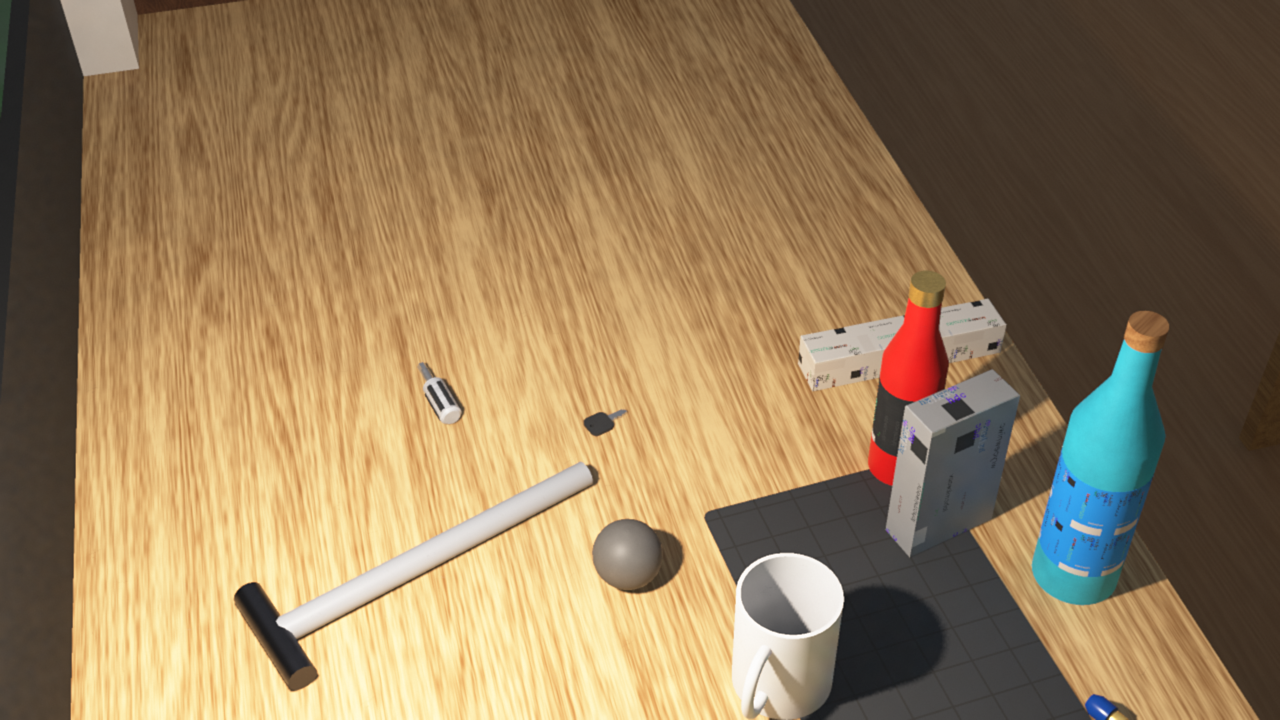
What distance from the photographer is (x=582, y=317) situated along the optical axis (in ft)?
5.30

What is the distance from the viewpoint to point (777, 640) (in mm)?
1173

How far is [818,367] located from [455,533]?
404mm

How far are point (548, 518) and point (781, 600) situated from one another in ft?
0.83

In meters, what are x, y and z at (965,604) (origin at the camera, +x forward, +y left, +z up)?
(1.330, -0.289, -0.217)

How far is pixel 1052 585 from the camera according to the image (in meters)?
1.33

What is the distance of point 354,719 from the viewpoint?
1250 millimetres

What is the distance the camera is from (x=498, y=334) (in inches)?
62.84

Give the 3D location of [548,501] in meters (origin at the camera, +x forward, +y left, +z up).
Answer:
(1.402, 0.086, -0.132)

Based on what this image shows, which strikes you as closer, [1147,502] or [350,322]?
[350,322]

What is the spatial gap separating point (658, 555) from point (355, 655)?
0.28 meters

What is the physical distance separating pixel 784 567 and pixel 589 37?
1.02 metres

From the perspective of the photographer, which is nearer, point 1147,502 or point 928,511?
point 928,511

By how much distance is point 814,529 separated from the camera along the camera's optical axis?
139.4cm

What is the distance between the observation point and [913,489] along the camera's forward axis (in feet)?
4.33

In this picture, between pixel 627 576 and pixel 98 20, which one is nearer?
pixel 627 576

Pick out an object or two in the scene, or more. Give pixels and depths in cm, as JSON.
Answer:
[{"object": "bottle", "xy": [908, 370], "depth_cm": 133.5}, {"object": "box", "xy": [869, 340], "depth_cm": 152.4}]

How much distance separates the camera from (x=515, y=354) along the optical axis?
1.57 metres
